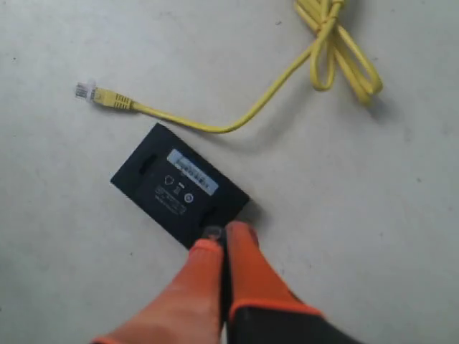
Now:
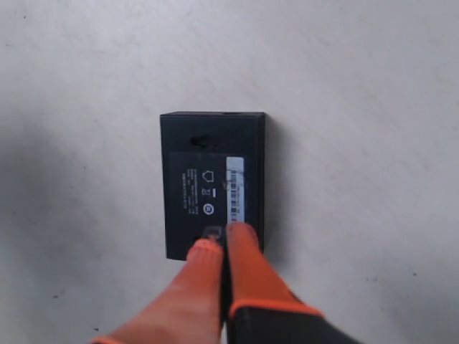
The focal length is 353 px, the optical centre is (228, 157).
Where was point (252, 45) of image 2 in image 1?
[207, 99]
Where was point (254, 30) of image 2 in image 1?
[209, 89]
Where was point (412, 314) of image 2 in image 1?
[318, 305]
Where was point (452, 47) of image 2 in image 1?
[335, 111]
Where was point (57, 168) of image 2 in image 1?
[26, 187]
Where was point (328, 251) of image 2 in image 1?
hidden
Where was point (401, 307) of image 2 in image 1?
[311, 299]
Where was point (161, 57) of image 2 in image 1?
[137, 102]
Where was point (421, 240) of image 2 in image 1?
[322, 243]
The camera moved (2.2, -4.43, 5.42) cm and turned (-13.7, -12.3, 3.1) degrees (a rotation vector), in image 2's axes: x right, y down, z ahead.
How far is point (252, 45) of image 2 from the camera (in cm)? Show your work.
Same point in image 1: (207, 99)
Lens distortion: small
With the camera's turn undone = (207, 99) rotated by (13.7, 12.3, -3.1) degrees = (279, 5)
Shift in y = 5 − 45 = -40 px
Pixels from centre = 5 − 157 = -152 px
Depth = (focal length × move down − pixels from centre × move ahead) ÷ shift = (353 × (-4.43) − (-152) × 5.42) ÷ (-40) = (-1563.79 − (-823.84)) ÷ (-40) = -739.95 ÷ (-40) = 18.5 cm
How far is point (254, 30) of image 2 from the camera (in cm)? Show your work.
Same point in image 1: (209, 89)
Lens distortion: small
With the camera's turn undone = (209, 89) rotated by (13.7, 12.3, -3.1) degrees = (281, -7)
Shift in y = -7 − 30 = -37 px
Pixels from centre = -7 − 157 = -164 px
Depth = (focal length × move down − pixels from centre × move ahead) ÷ shift = (353 × (-4.43) − (-164) × 5.42) ÷ (-37) = (-1563.79 − (-888.88)) ÷ (-37) = -674.91 ÷ (-37) = 18.2 cm
